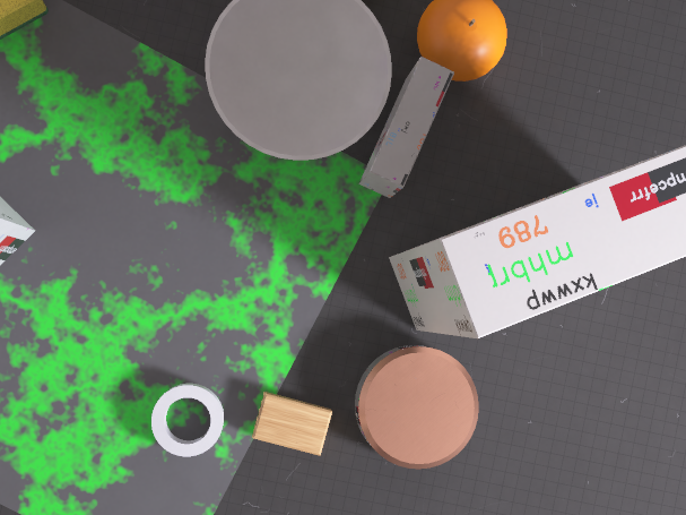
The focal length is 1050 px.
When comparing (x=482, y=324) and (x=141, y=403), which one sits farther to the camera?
(x=141, y=403)

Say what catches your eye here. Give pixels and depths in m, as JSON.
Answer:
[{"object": "block", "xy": [292, 423], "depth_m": 0.733}, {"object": "box", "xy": [407, 128], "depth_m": 0.697}, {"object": "bowl", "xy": [298, 70], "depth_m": 0.760}, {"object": "can", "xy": [416, 406], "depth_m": 0.726}]

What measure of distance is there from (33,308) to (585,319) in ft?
1.310

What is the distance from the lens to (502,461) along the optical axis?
0.764m

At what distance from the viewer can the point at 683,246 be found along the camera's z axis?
22.34 inches

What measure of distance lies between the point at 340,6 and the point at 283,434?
0.302 m

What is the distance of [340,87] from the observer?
761 millimetres

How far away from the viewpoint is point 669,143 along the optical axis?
787 millimetres

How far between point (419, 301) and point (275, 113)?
0.578 ft

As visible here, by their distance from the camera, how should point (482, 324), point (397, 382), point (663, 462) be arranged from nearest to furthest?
point (482, 324), point (397, 382), point (663, 462)

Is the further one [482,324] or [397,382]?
[397,382]

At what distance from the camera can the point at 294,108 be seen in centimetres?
75.9

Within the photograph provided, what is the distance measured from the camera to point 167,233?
751 mm

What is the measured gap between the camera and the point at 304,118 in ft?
2.489

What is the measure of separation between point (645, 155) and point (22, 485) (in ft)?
1.678

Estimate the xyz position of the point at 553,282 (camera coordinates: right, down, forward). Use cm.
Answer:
(11.3, 1.3, 56.0)

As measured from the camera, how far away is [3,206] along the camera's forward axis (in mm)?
708

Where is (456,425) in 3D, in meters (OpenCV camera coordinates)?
(0.079, 0.116, 0.727)
